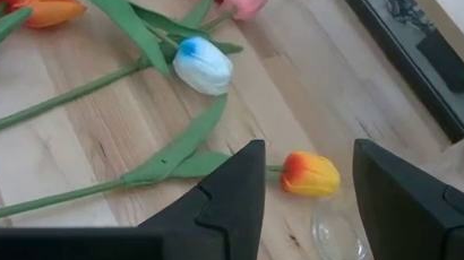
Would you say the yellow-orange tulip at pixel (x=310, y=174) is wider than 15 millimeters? yes
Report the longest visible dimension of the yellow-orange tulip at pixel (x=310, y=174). around 4 centimeters
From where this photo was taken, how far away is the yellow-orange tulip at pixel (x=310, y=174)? around 26 centimeters
